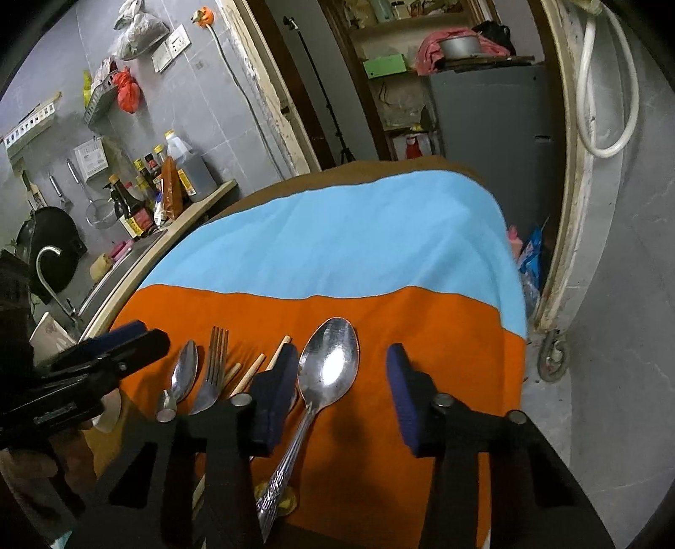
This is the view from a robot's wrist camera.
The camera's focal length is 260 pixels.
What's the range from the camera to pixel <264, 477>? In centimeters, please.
about 11.2cm
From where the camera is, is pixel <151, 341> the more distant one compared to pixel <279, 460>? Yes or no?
yes
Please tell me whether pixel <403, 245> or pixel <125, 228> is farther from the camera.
pixel <125, 228>
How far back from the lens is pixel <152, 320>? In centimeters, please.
about 26.2cm
